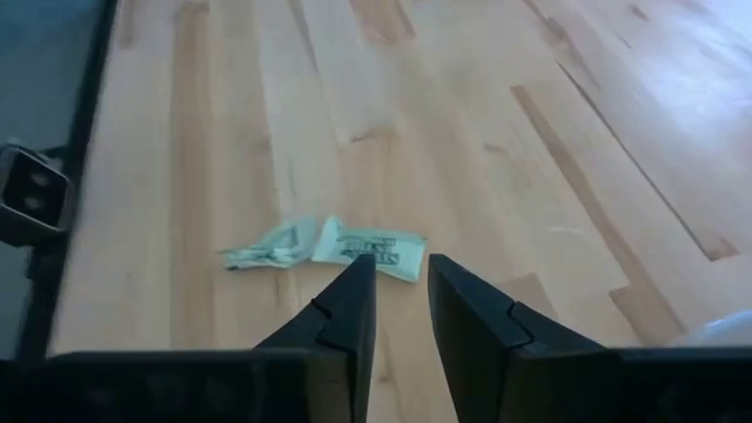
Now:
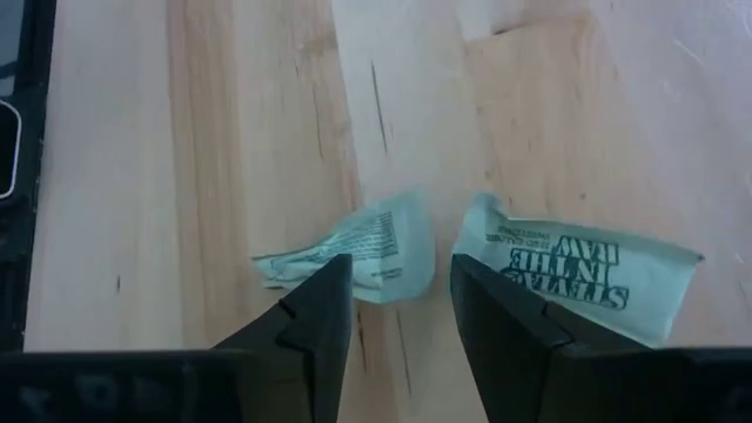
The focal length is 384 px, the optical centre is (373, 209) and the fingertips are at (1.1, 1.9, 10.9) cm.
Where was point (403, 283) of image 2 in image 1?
[300, 258]
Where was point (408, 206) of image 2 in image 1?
[304, 223]
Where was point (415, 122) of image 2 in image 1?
[311, 185]
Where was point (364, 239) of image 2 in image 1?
[282, 239]
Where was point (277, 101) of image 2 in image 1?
[237, 176]
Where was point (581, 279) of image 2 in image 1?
[377, 251]
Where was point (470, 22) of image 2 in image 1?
[341, 135]
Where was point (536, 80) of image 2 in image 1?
[371, 164]
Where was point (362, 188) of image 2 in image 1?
[281, 217]
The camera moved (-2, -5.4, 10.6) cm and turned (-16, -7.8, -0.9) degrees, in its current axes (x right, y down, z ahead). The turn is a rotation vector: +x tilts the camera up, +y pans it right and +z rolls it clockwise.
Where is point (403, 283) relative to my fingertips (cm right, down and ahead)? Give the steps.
In image 1: (300, 258)
Lens distortion: small
Without the rotation = (300, 258) rotated by (16, 7.8, 0.9) degrees = (353, 149)
Parallax in y = 149 - 283 = -134 px
Pixels from centre = 149 - 209 = -60 px
Depth = (focal length * move down - pixels from centre * move ahead) / parallax = (384 * (-5.4) - (-60) * 10.6) / (-134) = (-2073.6 - (-636)) / (-134) = -1437.6 / (-134) = 10.7 cm
Right of the camera = (x - centre x) * depth / focal length = (403 - 373) * 10.7 / 384 = 0.8 cm
Down from the camera = (y - centre y) * depth / focal length = (283 - 209) * 10.7 / 384 = 2.1 cm
From the fingertips = (right, down, depth) - fingertips = (0.8, 2.1, 10.7) - (1.1, 1.9, 10.9) = (-0.3, 0.2, -0.2) cm
Between the fingers? yes
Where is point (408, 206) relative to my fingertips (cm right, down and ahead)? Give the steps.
In image 1: (304, 223)
Lens distortion: small
Without the rotation = (304, 223) rotated by (16, 7.8, 0.9) degrees = (357, 114)
Parallax in y = 114 - 206 = -92 px
Pixels from centre = 114 - 209 = -95 px
Depth = (focal length * move down - pixels from centre * move ahead) / parallax = (384 * (-5.4) - (-95) * 10.6) / (-92) = (-2073.6 - (-1007)) / (-92) = -1066.6 / (-92) = 11.6 cm
Right of the camera = (x - centre x) * depth / focal length = (408 - 373) * 11.6 / 384 = 1.1 cm
Down from the camera = (y - centre y) * depth / focal length = (206 - 209) * 11.6 / 384 = -0.1 cm
From the fingertips = (right, down, depth) - fingertips = (1.1, -0.1, 11.6) - (1.1, 1.9, 10.9) = (0.0, -2.0, 0.7) cm
Between the fingers? maybe
